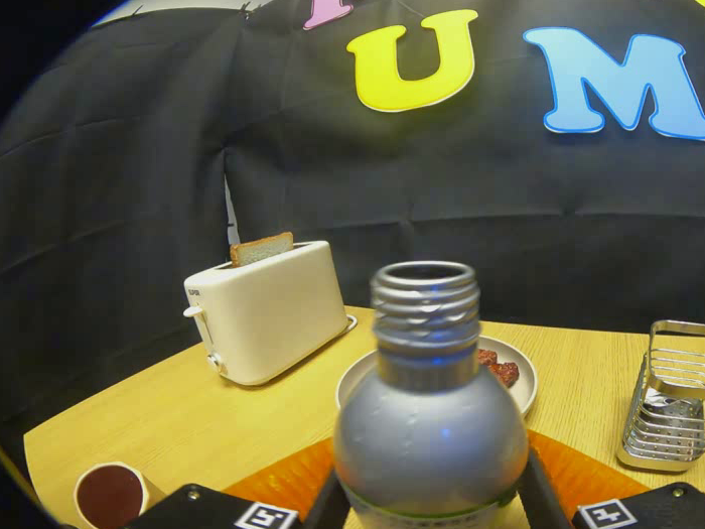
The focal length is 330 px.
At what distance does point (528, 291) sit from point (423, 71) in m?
0.53

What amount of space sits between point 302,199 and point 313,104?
275 millimetres

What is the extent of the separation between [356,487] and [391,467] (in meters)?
0.02

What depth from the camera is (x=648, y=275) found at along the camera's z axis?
1.207 feet

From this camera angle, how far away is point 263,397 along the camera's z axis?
1.225 feet

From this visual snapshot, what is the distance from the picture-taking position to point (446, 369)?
3.23 inches

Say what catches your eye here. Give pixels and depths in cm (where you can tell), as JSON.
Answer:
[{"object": "bottle", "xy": [427, 432], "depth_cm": 7.7}, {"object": "wire metal basket", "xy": [680, 397]}, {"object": "shallow plate", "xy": [526, 382], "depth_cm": 27.0}, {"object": "orange mat", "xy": [581, 479], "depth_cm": 6.9}, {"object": "cream toaster", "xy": [268, 313], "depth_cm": 44.1}, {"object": "paper cup", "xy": [111, 496]}]

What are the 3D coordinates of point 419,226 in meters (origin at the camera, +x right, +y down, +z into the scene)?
(0.123, -0.084, 0.613)

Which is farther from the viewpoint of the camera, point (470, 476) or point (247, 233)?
point (247, 233)

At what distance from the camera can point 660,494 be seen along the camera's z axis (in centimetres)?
3.9

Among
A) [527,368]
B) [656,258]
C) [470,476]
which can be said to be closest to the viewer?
[470,476]

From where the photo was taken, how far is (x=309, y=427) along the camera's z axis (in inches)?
11.42

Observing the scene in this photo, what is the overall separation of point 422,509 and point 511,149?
0.57 metres

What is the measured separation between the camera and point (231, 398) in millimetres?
387

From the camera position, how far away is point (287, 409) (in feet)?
1.09

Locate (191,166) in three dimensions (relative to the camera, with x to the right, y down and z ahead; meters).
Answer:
(-0.516, -0.354, 0.902)

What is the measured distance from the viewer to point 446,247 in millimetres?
588

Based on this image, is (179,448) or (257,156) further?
(257,156)
